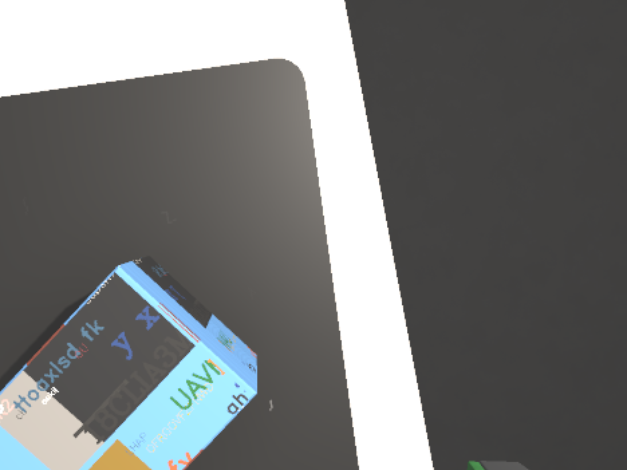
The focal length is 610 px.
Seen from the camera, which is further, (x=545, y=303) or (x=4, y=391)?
(x=545, y=303)

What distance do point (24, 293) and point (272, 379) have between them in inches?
4.40

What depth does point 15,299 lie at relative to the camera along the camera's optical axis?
0.25 metres

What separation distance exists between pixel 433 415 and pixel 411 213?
398mm

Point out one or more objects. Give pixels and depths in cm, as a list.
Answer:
- box (118, 395): 19.4 cm

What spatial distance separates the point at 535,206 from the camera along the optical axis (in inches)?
47.45

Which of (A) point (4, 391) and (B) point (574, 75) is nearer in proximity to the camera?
(A) point (4, 391)

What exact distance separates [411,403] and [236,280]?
94 mm

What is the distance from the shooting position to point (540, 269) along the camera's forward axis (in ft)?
3.97

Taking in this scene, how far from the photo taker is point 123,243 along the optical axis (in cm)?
25.2

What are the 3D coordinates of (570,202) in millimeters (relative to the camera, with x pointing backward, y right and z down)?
(-1212, 493, -61)

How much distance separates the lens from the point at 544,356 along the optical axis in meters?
1.21

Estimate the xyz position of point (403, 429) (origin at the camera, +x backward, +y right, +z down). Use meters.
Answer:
(-0.266, 0.040, 0.085)

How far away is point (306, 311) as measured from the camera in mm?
261

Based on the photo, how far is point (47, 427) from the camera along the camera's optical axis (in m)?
0.19

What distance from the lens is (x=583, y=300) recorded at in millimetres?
1218

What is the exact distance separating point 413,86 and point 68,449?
1079mm
